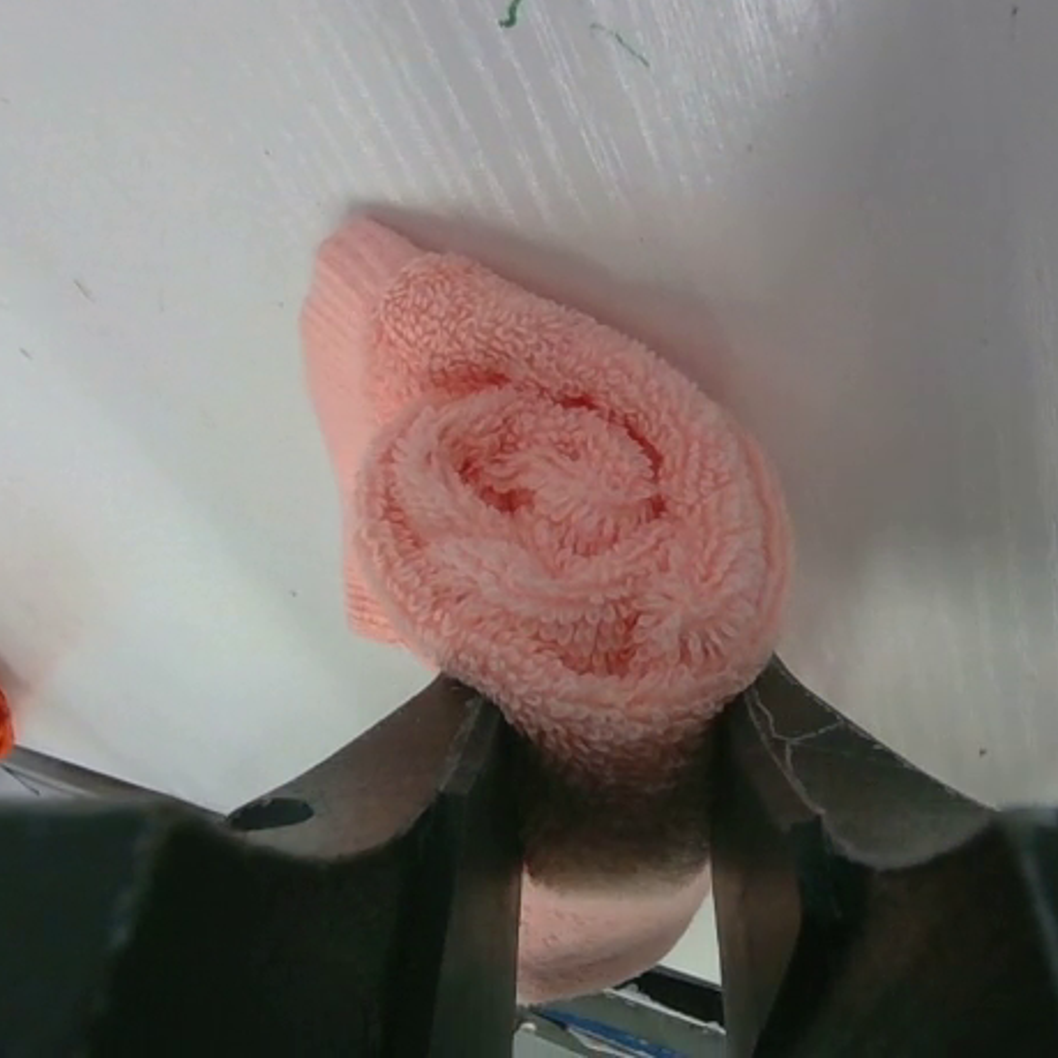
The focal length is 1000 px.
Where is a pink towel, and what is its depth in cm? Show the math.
Pixel: (563, 505)
Edges: (396, 641), (768, 475)
Size in pixels = sqrt((768 - 396)**2 + (641 - 475)**2) = 407 px
True size ~ 5.1 cm
Distance = focal length * true size / size in pixels = 1000 * 5.1 / 407 = 12.5 cm
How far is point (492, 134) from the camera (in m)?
0.123
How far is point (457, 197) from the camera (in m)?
0.133
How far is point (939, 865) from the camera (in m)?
0.042
